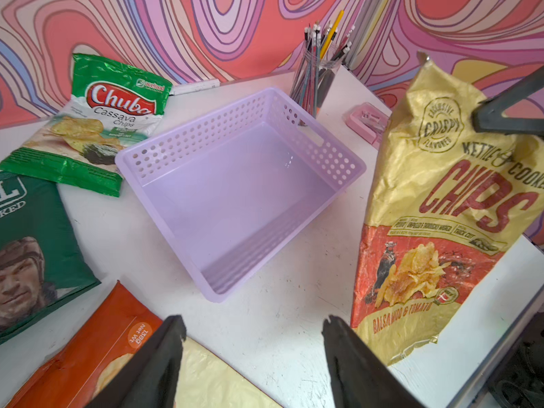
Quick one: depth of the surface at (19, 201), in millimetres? About 313 mm
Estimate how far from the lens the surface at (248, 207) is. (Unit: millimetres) About 410 mm
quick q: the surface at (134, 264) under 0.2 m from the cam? Nope
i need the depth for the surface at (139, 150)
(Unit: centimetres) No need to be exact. About 33 cm
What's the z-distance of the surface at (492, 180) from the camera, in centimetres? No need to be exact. About 23 cm
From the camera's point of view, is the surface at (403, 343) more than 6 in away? Yep
